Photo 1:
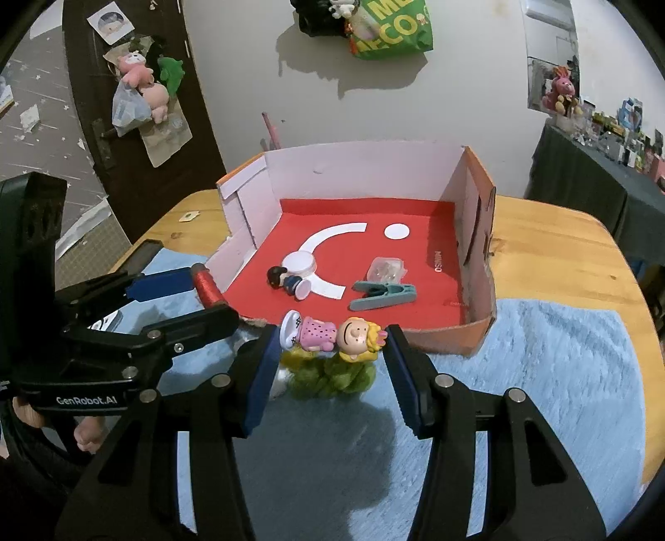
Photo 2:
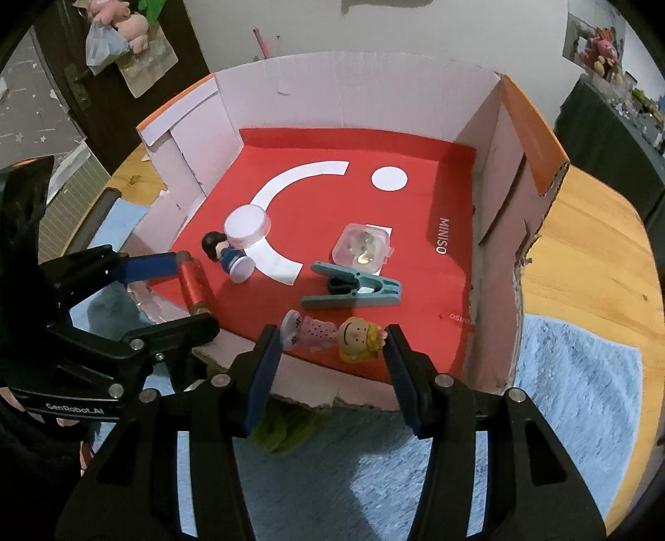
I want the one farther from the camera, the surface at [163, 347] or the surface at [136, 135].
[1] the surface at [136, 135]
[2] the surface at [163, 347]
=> 1
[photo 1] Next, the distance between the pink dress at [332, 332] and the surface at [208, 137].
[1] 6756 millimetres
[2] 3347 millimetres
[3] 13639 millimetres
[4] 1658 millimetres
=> 4
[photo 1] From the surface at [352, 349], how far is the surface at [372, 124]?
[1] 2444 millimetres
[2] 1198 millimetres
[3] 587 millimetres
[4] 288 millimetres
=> 2
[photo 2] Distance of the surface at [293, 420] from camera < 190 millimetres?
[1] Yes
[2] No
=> 1
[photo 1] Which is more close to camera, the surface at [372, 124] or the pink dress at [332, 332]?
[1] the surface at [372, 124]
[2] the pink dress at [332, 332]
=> 2
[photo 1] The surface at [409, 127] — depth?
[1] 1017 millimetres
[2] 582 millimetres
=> 1
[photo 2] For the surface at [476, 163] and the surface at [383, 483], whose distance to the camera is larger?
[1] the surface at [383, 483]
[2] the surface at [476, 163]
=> 2
